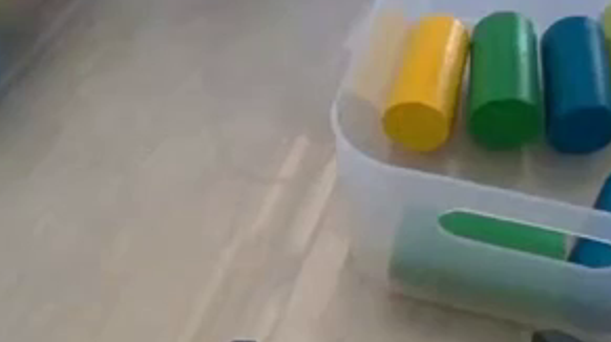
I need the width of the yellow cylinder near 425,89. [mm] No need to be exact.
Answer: 27 mm.
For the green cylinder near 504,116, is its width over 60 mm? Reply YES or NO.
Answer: NO.
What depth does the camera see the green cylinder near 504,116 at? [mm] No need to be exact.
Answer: 288 mm.
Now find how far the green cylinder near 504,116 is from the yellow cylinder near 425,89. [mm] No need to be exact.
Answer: 36 mm.
